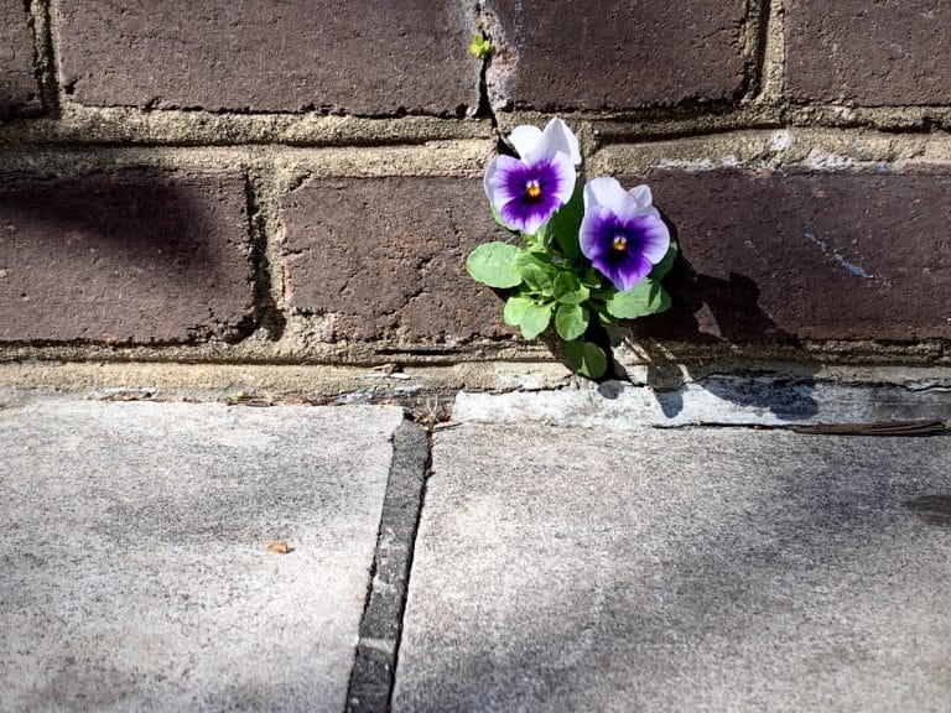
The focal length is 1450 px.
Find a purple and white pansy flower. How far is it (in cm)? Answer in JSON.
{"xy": [534, 176], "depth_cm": 60.0}
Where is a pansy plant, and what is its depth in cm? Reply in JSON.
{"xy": [570, 245], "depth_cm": 62.1}
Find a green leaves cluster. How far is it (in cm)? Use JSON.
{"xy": [562, 286], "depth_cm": 61.5}
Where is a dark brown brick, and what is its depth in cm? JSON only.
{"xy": [390, 256], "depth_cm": 63.9}
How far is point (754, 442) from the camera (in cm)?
61.0
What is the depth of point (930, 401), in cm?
63.8
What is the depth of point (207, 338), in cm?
65.4
